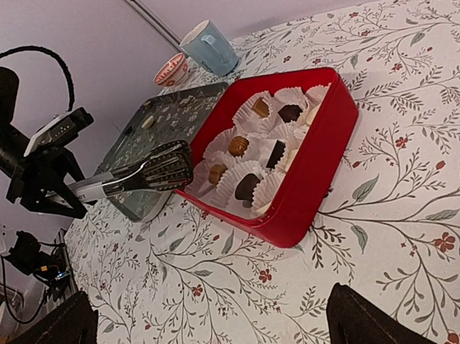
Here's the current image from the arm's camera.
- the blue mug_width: 7.6cm
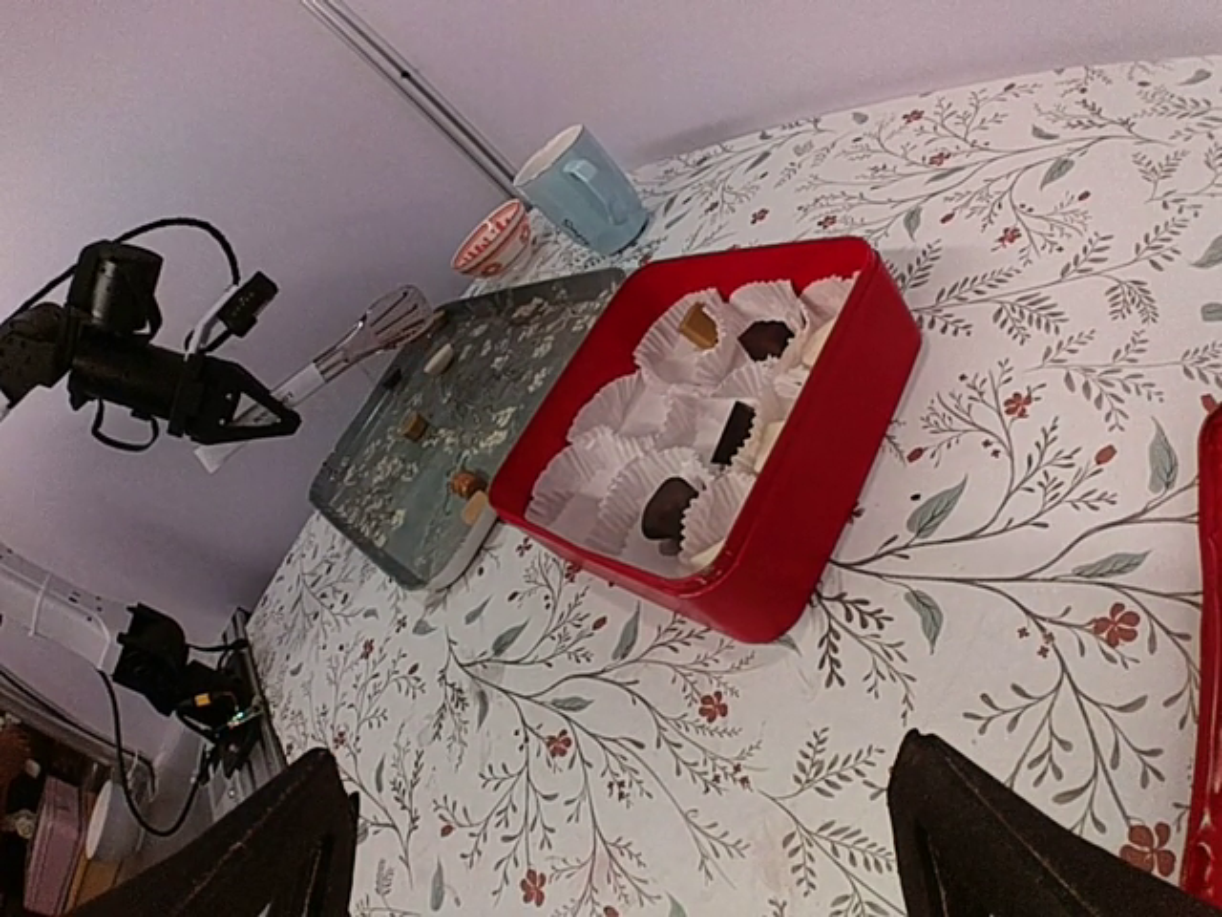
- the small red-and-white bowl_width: 10.0cm
